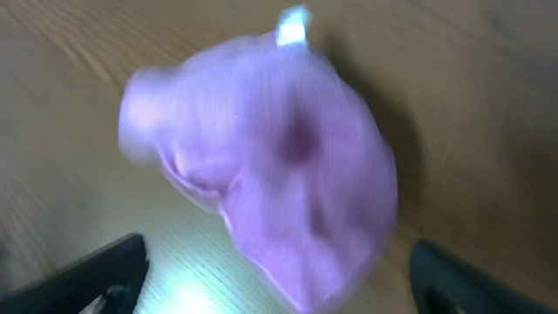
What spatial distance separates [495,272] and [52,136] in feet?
1.388

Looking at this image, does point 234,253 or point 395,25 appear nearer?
point 234,253

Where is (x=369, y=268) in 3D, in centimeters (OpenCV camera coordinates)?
(6.9, 8.4, 21.1)

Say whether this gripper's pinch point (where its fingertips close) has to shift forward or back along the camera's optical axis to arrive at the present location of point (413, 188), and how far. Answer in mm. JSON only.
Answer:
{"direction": "forward", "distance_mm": 127}

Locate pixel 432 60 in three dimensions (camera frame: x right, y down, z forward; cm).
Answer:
(13.9, -8.5, 24.9)

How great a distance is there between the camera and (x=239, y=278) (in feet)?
0.741

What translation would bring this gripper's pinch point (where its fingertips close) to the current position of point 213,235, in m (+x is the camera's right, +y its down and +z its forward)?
(-0.053, 0.032, 0.145)

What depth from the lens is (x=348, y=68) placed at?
26.1 cm

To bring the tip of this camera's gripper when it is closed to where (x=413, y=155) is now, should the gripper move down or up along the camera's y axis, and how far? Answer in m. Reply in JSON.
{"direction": "up", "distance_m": 0.035}

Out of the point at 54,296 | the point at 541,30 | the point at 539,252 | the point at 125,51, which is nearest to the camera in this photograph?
the point at 54,296

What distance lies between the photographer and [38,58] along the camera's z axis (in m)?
0.343

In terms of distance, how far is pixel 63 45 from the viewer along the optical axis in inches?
13.44

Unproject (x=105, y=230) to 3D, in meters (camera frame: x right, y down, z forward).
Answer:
(-0.159, 0.069, 0.260)

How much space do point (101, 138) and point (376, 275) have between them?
28.8 cm

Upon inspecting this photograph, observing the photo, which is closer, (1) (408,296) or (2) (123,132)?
(1) (408,296)

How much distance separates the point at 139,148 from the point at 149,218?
2.77 inches

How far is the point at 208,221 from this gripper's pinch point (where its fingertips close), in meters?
0.162

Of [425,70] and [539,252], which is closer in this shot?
[539,252]

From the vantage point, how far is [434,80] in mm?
244

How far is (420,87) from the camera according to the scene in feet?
0.800

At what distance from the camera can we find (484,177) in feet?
0.703

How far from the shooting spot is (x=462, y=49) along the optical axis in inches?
9.76

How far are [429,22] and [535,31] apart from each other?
0.085 metres

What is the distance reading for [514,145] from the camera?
21.7 cm

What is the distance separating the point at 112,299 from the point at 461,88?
0.905ft

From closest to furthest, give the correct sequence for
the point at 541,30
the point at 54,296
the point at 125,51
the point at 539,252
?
the point at 54,296, the point at 539,252, the point at 541,30, the point at 125,51
